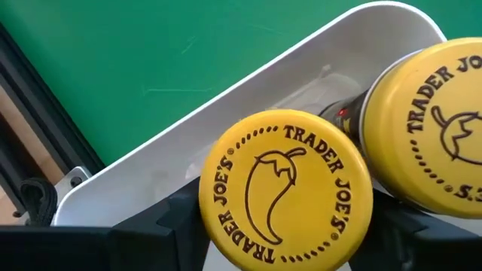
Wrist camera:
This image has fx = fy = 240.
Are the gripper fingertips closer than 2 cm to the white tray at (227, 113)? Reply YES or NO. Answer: NO
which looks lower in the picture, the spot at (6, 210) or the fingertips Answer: the spot at (6, 210)
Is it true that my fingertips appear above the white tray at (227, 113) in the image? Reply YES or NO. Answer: NO
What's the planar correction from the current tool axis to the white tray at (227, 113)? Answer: left: 1.9 cm, up: 2.3 cm
